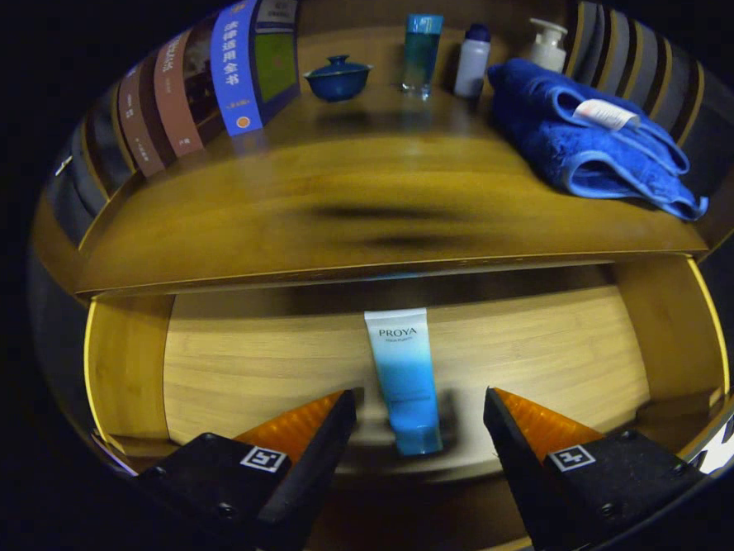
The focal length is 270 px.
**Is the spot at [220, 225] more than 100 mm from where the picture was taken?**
Yes.

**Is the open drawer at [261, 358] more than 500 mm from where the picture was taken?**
No.

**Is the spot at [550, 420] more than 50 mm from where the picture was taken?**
Yes.

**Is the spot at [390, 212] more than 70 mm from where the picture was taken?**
Yes.

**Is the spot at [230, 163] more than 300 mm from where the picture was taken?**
No.

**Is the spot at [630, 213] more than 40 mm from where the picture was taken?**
Yes.

